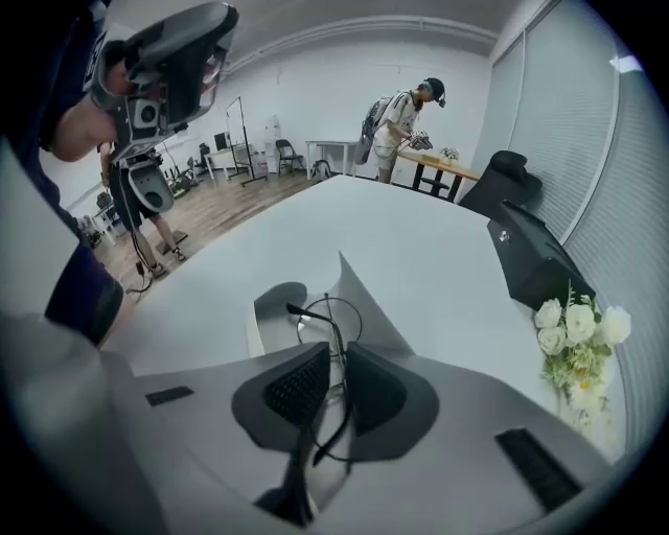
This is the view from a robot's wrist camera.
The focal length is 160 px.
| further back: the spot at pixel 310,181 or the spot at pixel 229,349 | the spot at pixel 310,181 |
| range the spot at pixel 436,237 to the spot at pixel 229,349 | 34.2 cm |
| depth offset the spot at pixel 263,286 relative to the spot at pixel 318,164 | -236.7 cm |
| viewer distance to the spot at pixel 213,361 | 11.2 cm |
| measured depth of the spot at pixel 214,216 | 192.8 cm |
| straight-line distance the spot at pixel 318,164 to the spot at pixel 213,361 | 308.9 cm |
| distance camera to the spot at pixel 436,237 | 25.9 cm |
